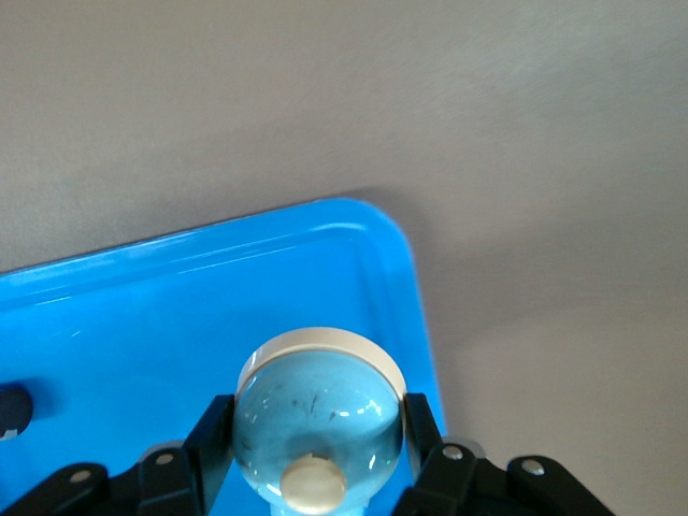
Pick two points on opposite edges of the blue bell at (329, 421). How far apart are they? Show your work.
True size ≈ 5.6 cm
Edge pixels: (233, 421), (403, 421)
Size in the image = 403 − 233 = 170 px
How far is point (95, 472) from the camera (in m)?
0.10
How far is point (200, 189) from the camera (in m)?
0.23
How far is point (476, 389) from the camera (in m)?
0.26
